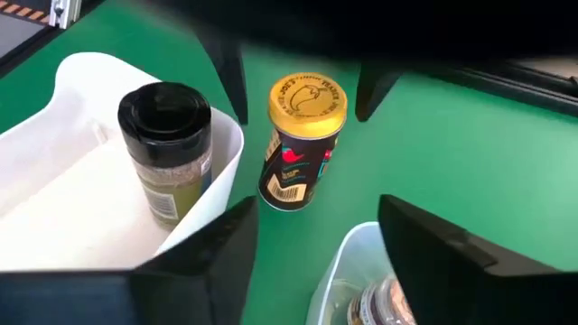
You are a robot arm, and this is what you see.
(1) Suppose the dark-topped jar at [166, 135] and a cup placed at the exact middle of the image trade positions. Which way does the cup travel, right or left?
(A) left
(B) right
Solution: A
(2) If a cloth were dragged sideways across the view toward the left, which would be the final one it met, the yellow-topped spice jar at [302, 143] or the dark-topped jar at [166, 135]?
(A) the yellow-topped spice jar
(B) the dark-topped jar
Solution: B
